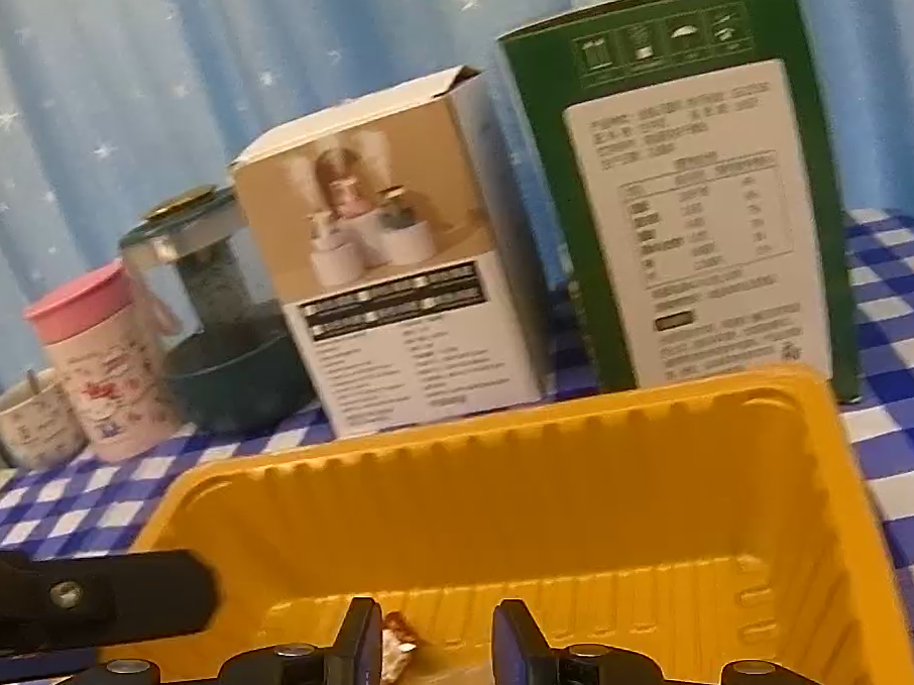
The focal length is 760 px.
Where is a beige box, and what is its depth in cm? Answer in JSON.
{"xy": [381, 205], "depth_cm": 38.9}
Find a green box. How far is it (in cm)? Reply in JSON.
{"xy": [673, 109], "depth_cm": 26.8}
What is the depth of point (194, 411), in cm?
52.5
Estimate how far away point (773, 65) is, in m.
0.254
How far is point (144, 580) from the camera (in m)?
0.148
